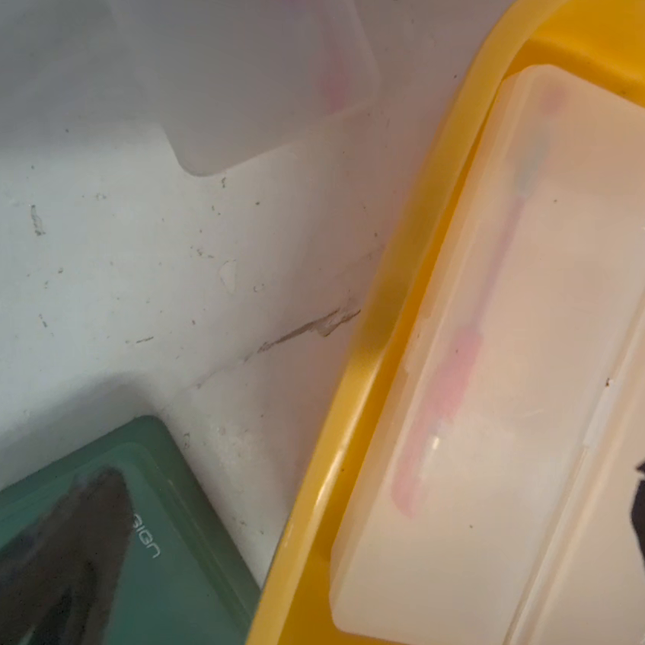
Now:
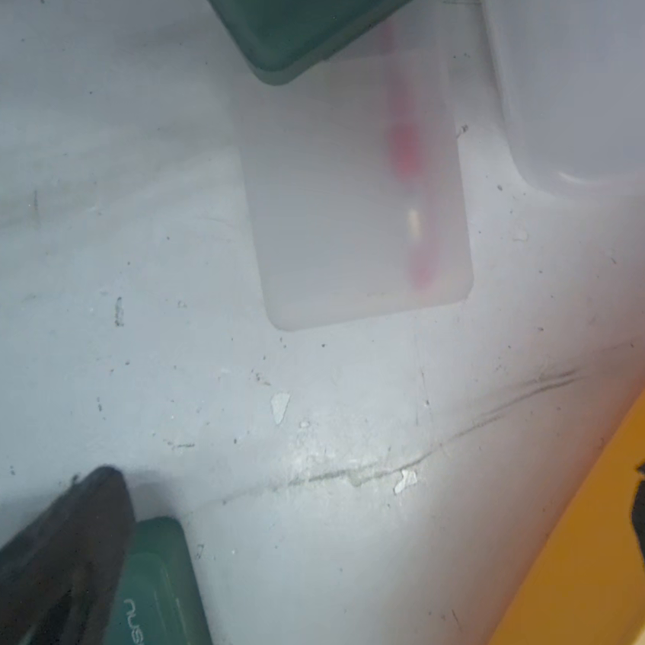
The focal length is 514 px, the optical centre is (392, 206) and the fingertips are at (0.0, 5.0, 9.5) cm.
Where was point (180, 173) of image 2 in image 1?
[63, 57]
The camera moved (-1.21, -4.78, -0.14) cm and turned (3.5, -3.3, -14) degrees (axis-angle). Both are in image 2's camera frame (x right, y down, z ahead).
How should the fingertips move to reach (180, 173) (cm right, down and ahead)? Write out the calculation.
Match in image 1: (63, 57)
Lens distortion: small
With the camera's turn undone = (63, 57) rotated by (-3.5, 3.3, 14) degrees = (148, 27)
Shift in y = 27 - 173 = -146 px
Pixels from centre = 27 - 206 = -179 px
Depth = (focal length × move down - pixels from centre × move ahead) / shift = (514 × (-4.78) - (-179) × (-0.14)) / (-146) = (-2456.92 - 25.06) / (-146) = -2481.98 / (-146) = 17.0 cm
Right of the camera = (x - centre x) × depth / focal length = (180 - 392) × 17.0 / 514 = -7.0 cm
Down from the camera = (y - centre y) × depth / focal length = (173 - 206) × 17.0 / 514 = -1.1 cm
Offset = (right, down, depth) - fingertips = (-7.0, -1.1, 17.0) - (0.0, 5.0, 9.5) = (-7.0, -6.1, 7.5) cm
Between the fingers? no
